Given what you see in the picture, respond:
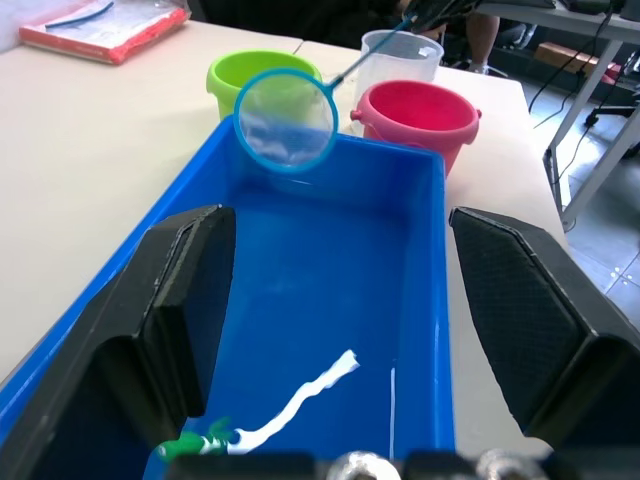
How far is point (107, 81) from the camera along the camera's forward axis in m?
0.57

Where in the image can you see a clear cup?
(401, 52)

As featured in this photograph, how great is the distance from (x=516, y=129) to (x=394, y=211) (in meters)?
0.30

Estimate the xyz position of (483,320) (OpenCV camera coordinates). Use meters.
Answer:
(0.035, 0.017, 0.083)

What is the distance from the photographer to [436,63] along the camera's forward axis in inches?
15.87

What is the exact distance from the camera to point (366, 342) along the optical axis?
10.53 inches

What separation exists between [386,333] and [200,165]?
177mm

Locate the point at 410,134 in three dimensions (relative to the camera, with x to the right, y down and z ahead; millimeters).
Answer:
(75, -87, 327)

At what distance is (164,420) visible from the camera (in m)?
0.07

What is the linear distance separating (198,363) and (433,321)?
166 millimetres

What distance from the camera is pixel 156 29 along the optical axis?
62.5 centimetres

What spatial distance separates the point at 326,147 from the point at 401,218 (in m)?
0.10

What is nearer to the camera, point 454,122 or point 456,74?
point 454,122

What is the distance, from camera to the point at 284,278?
1.000ft

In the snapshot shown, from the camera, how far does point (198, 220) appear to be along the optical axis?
0.07 meters

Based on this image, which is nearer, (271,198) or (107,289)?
(107,289)

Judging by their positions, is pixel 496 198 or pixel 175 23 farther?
pixel 175 23

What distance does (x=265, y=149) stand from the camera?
0.30 metres
